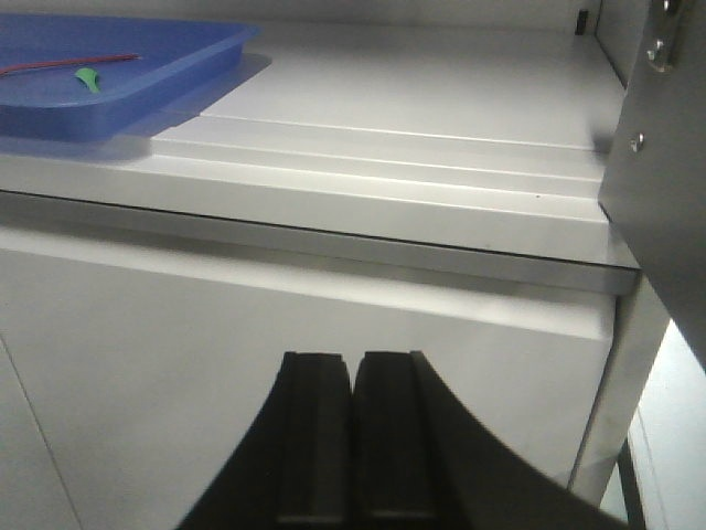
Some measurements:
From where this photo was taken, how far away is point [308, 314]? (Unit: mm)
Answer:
326 millimetres.
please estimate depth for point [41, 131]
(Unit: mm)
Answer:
304 millimetres.
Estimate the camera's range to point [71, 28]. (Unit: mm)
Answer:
520 millimetres.
